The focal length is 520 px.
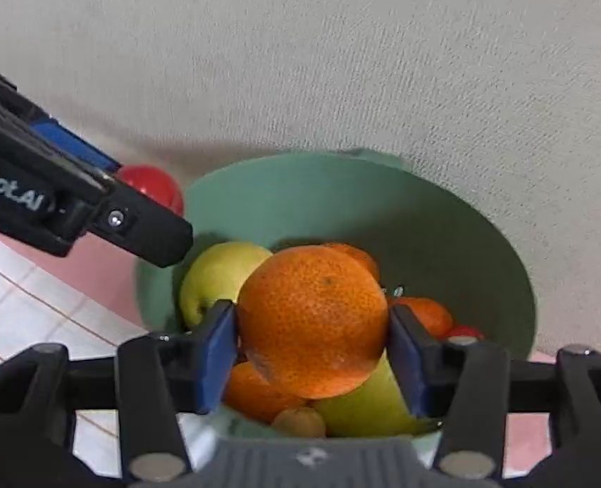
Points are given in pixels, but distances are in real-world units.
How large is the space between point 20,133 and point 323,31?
0.819 ft

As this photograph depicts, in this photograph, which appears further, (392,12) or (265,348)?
(392,12)

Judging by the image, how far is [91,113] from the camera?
16.21 inches

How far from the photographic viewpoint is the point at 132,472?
59mm

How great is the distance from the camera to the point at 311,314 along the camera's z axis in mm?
124

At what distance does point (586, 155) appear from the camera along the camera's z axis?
28.4 centimetres

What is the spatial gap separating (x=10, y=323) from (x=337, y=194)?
222mm

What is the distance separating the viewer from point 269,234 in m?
0.331

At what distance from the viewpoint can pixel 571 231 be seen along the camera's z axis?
30.0 cm

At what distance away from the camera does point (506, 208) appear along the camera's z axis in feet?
1.021

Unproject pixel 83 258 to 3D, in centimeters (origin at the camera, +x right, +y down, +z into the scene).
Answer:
(-14.9, 1.2, 34.3)

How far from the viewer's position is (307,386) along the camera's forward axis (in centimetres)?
12.9

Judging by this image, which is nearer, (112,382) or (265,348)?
(112,382)

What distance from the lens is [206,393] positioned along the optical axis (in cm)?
9.7

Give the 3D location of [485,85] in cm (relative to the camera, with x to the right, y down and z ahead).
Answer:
(11.1, -9.4, 29.5)

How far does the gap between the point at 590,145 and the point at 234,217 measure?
22.1cm

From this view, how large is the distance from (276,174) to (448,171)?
106mm

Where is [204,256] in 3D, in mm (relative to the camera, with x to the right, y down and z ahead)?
(-51, 7, 277)

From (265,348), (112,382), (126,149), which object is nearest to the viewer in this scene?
(112,382)

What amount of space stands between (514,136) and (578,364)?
0.244 meters

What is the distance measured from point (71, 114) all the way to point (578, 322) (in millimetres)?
433

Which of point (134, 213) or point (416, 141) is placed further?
point (416, 141)

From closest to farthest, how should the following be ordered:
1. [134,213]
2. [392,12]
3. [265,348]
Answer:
[265,348] < [134,213] < [392,12]
